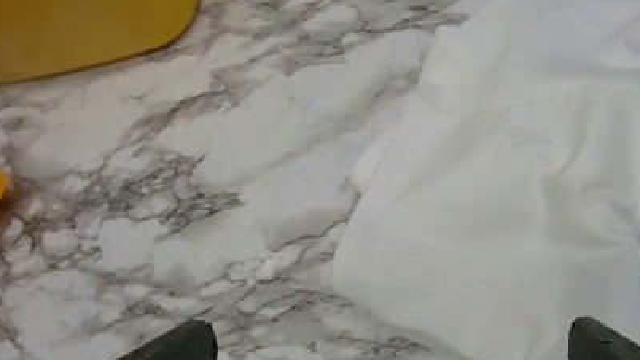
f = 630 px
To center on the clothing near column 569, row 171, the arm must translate right.
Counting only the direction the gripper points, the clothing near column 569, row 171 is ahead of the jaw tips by 0.14 m.
